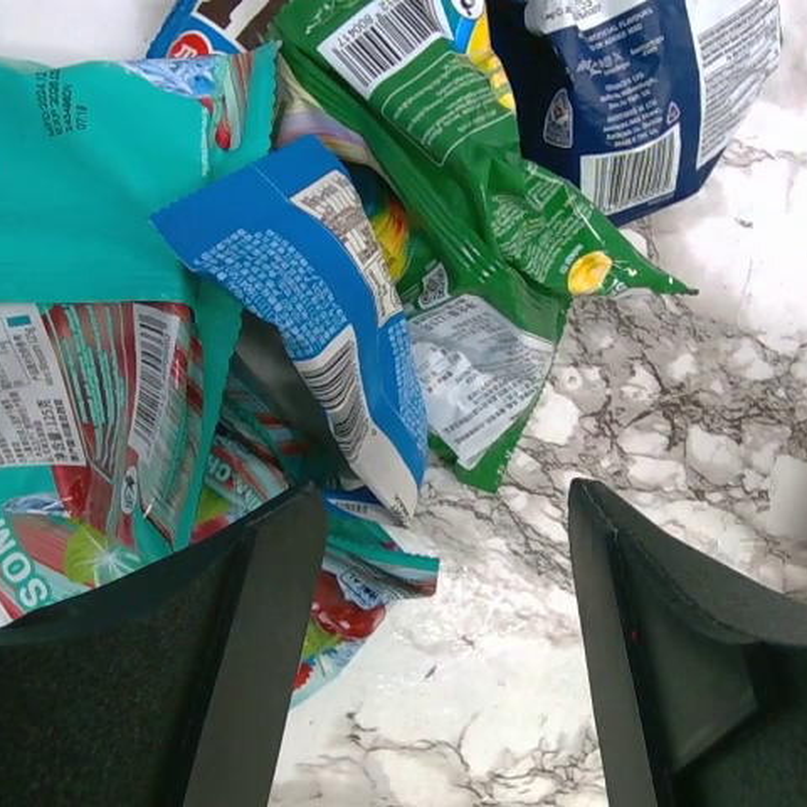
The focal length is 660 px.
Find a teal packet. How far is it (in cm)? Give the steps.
Pixel: (84, 352)
Edges: (104, 63), (104, 545)
Size in the image = 545 − 63 = 482 px
Actual size ≈ 12.6 cm
Depth = focal length × actual size ÷ size in the image = 660 × 12.6 ÷ 482 = 17.3 cm
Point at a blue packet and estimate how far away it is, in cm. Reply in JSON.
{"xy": [278, 231], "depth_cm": 15.2}
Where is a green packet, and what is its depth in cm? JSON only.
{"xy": [522, 242], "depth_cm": 19.1}
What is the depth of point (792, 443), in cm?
33.3
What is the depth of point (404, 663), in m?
0.267
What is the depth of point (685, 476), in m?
0.309
